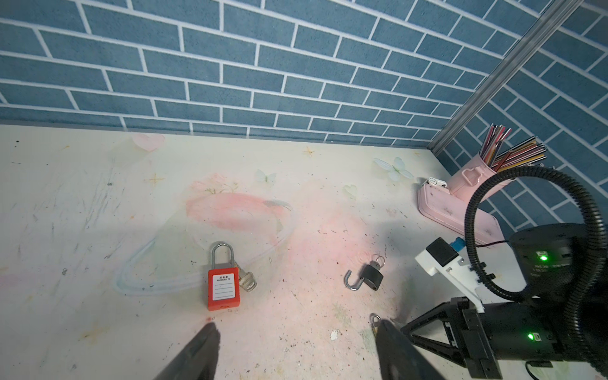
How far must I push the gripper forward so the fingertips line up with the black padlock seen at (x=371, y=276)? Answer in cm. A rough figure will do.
21 cm.

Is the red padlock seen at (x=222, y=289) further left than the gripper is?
Yes.

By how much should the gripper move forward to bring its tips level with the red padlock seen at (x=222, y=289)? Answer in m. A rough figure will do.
0.14 m.

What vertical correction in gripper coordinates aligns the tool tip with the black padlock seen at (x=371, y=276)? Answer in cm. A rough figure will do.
17 cm down.

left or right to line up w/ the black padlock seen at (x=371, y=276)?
Right.

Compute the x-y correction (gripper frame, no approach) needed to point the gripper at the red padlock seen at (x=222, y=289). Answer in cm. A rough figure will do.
9 cm left, then 13 cm down.

